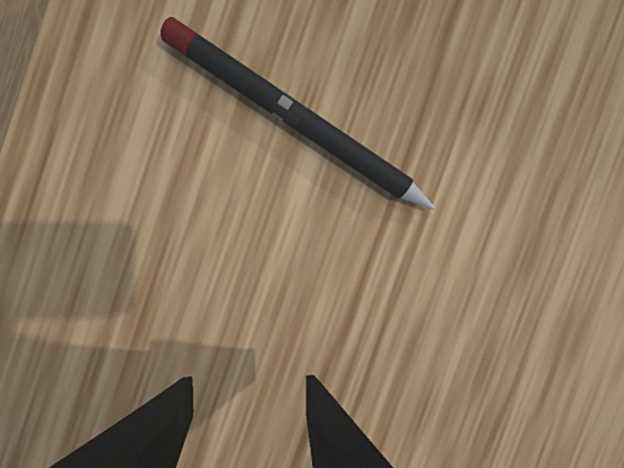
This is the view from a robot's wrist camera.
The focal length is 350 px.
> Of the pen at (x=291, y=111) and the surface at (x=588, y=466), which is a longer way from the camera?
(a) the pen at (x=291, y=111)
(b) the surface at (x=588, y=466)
(b)
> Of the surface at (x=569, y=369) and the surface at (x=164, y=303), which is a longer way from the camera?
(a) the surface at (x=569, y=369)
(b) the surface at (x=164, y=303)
(a)
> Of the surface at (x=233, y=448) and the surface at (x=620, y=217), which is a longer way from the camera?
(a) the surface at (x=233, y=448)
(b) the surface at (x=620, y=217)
(b)
